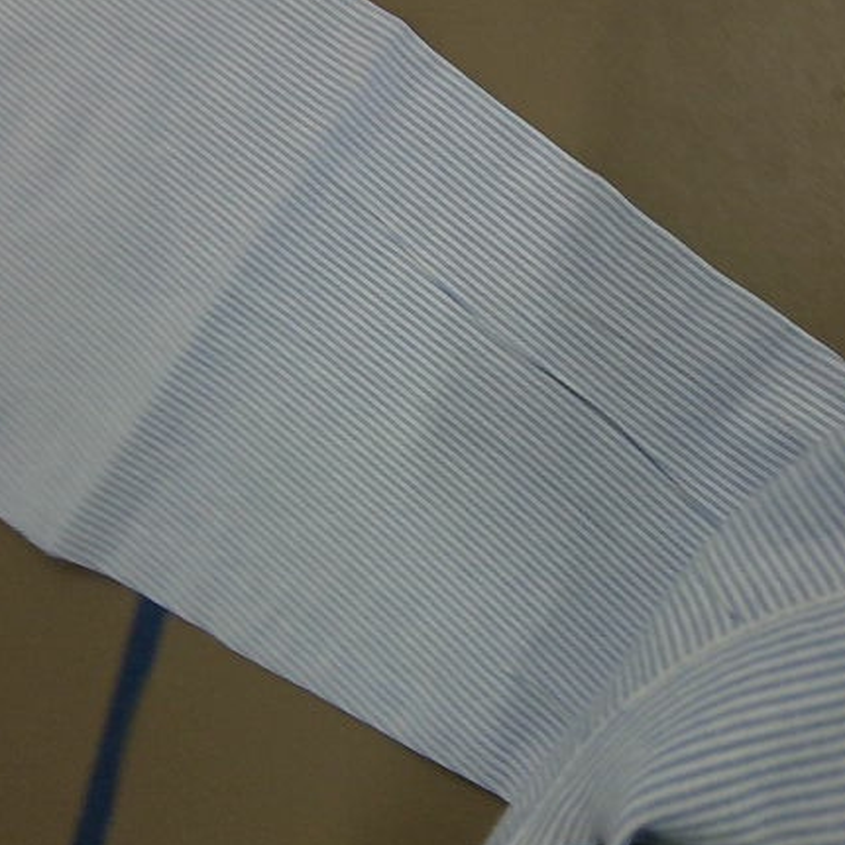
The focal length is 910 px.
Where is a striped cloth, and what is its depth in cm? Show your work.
Pixel: (278, 331)
Edges: (261, 664), (614, 193)
Size in the image = √((614 - 261)² + (664 - 193)²) = 589 px
Actual size ≈ 16.3 cm
Depth = focal length × actual size / size in the image = 910 × 16.3 / 589 = 25.2 cm
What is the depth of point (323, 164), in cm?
26.5
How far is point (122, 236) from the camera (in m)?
0.27
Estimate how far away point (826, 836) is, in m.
0.16
